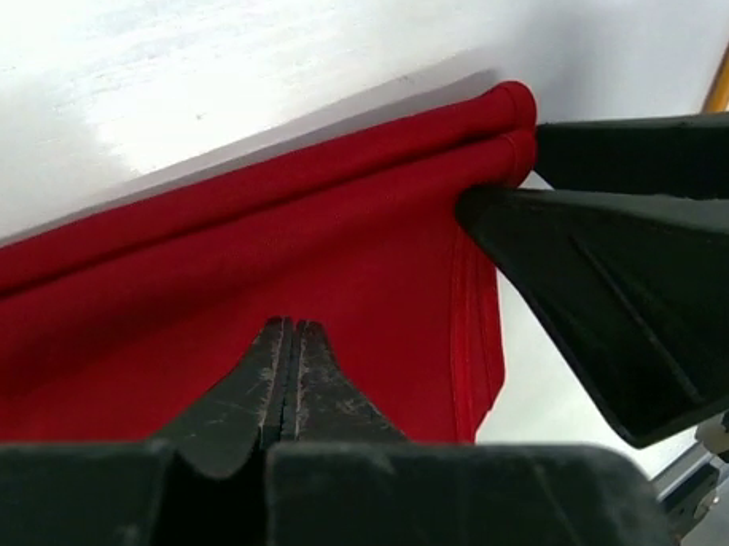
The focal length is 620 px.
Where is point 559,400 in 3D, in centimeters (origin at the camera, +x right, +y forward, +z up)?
(9.7, 32.0, -6.4)

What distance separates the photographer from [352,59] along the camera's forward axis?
0.16 meters

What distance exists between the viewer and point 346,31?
0.510ft

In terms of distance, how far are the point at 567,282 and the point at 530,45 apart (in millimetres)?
81

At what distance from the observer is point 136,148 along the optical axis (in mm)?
136

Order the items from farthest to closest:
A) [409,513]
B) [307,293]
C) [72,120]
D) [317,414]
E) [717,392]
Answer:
[307,293] → [717,392] → [72,120] → [317,414] → [409,513]

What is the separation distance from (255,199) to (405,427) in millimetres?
112

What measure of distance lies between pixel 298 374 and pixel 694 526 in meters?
0.65

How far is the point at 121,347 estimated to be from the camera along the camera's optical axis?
14.6 cm

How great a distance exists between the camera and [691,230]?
0.14 m

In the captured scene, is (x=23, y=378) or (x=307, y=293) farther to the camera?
(x=307, y=293)

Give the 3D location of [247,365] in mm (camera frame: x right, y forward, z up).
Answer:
(-21, 108, -16)

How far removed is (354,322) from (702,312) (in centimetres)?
9.1

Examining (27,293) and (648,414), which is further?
(648,414)

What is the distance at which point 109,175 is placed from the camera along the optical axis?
135 mm

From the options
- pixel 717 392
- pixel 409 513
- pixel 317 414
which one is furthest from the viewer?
pixel 717 392

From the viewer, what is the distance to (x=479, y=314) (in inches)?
8.92

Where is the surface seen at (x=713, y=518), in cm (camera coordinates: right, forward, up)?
(34.4, 64.1, -24.2)

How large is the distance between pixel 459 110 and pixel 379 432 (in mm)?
122

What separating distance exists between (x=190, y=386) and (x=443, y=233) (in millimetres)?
88

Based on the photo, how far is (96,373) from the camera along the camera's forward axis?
0.14 m

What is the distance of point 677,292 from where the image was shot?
0.15 meters

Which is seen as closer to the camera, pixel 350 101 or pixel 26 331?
pixel 26 331
